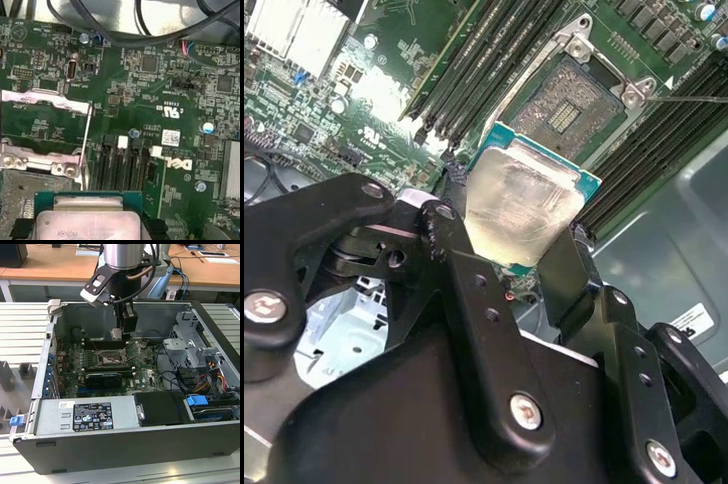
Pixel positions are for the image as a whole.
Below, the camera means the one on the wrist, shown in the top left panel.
So how far away from us is pixel (135, 27) in this picture?

0.304 m.

What's the depth of pixel (168, 19) in this frame?

0.308 m.

I'm checking: pixel (24, 154) further than 0.6 m from the camera?

No.

